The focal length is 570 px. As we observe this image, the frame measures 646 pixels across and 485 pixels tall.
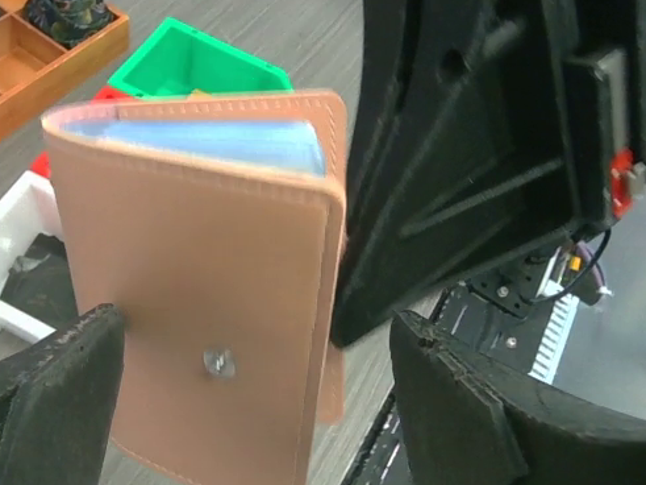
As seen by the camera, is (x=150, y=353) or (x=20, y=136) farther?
(x=20, y=136)

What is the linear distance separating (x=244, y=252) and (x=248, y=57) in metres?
0.516

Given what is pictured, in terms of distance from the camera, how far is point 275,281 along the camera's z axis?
0.125 m

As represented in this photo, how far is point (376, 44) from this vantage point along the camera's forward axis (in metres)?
0.158

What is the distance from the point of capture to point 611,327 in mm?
648

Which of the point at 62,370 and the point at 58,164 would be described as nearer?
the point at 62,370

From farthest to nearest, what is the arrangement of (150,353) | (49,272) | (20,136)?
(20,136)
(49,272)
(150,353)

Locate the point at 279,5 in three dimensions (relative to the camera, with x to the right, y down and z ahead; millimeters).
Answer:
(-61, -321, 772)

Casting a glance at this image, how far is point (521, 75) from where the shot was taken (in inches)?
5.91

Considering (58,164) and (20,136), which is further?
(20,136)

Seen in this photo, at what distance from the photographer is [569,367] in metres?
0.607

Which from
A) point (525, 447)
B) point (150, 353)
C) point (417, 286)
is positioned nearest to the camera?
point (525, 447)

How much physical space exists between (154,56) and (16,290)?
10.94 inches

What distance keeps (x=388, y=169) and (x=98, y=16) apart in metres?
0.572

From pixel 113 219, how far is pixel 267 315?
0.140ft

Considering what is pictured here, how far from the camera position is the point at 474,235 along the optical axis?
17.2 cm

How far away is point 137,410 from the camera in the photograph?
0.526 feet

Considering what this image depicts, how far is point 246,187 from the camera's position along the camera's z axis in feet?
0.380

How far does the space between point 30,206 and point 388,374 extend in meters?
0.360

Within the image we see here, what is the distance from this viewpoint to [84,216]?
0.436ft

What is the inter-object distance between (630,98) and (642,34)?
0.052 feet

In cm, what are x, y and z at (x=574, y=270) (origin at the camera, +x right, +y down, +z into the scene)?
(28.0, 3.2, 66.9)

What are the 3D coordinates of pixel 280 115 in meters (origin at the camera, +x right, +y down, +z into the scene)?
(-0.010, -0.030, 0.136)
